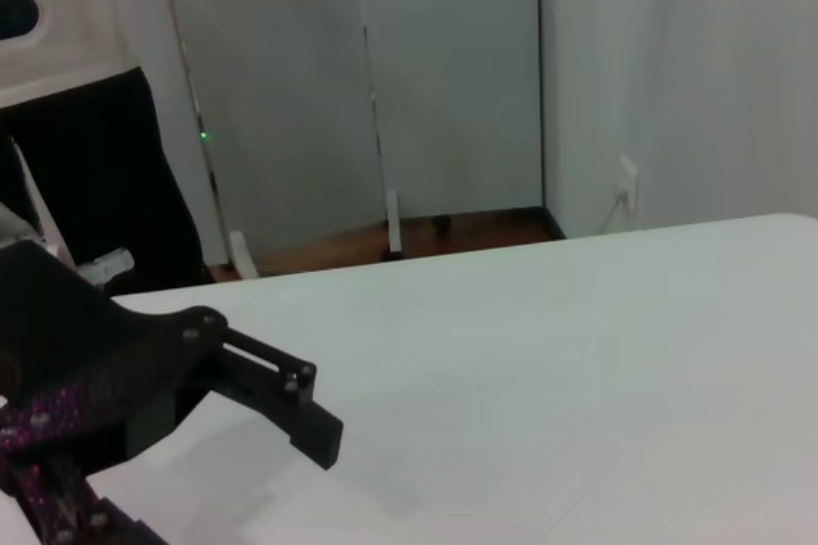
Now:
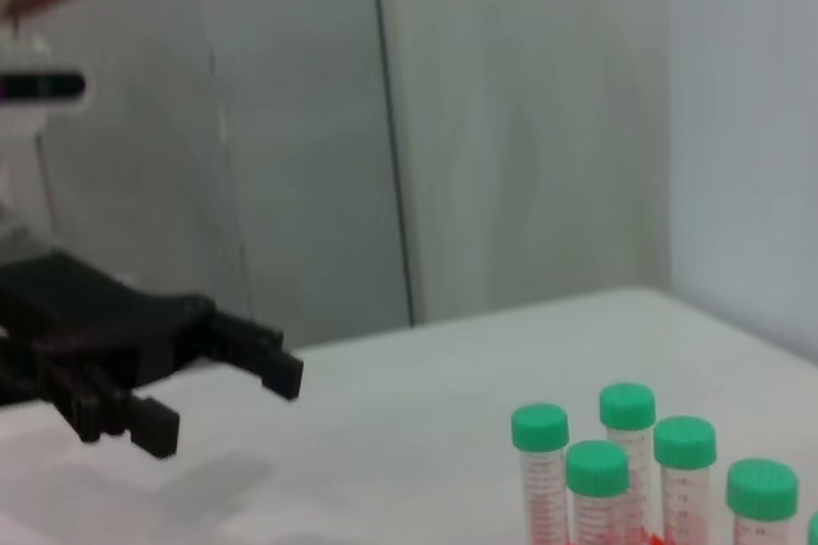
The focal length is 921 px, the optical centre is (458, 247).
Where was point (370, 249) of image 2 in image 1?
[502, 66]
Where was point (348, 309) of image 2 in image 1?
[474, 128]
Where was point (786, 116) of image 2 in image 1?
out of view
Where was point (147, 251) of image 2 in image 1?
[268, 48]
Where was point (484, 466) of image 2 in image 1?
[566, 496]
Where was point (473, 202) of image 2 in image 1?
[621, 34]
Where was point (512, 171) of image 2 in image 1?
[670, 8]
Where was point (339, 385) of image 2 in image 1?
[414, 327]
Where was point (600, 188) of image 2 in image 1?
[776, 52]
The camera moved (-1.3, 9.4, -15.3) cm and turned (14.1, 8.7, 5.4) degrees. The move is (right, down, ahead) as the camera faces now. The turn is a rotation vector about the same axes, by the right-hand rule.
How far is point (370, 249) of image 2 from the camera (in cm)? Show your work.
Same point in image 1: (502, 66)
Lens distortion: small
Without the rotation = (502, 66) rotated by (-14.1, -8.7, -5.4) degrees = (355, 298)
Disparity in y = 298 - 249 = 49 px
Pixels from centre = 298 - 247 = 51 px
Depth = (focal length × move down - pixels from centre × move ahead) / disparity = (921 × 9.4 - 51 × (-15.3)) / 49 = (8657.4 - (-780.3)) / 49 = 9437.7 / 49 = 192.6 cm
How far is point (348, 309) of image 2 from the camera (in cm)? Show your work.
Same point in image 1: (474, 128)
Lens distortion: small
Without the rotation = (474, 128) rotated by (-14.1, -8.7, -5.4) degrees = (332, 362)
Disparity in y = 362 - 309 = 53 px
Pixels from centre = 362 - 247 = 115 px
Depth = (focal length × move down - pixels from centre × move ahead) / disparity = (921 × 9.4 - 115 × (-15.3)) / 53 = (8657.4 - (-1759.5)) / 53 = 10416.9 / 53 = 196.5 cm
